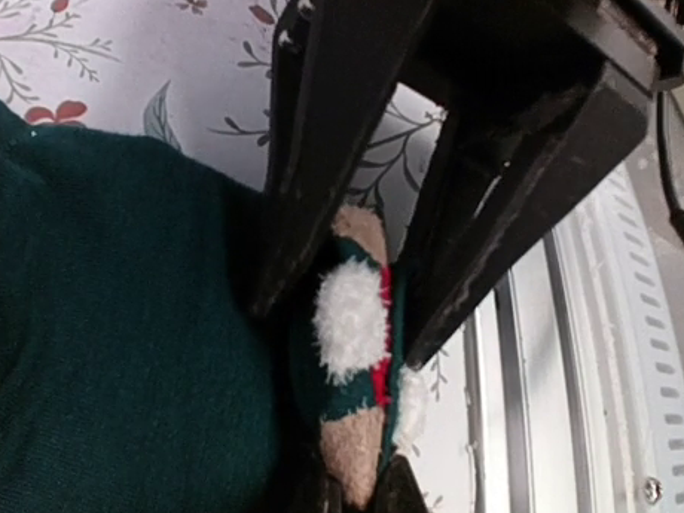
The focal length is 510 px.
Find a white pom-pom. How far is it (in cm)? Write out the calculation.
Location: (353, 314)
Edges: (340, 266), (361, 371)
Apparent size = sqrt((361 - 340)^2 + (371 - 266)^2) = 107 px
Actual size: about 1.9 cm
Distance = focal length * actual size / apparent size = 510 * 1.9 / 107 = 9.1 cm
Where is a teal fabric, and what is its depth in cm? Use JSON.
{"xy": [85, 423], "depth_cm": 7.2}
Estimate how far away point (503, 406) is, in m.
0.13
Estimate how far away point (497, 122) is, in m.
0.11
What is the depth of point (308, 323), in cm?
9.1
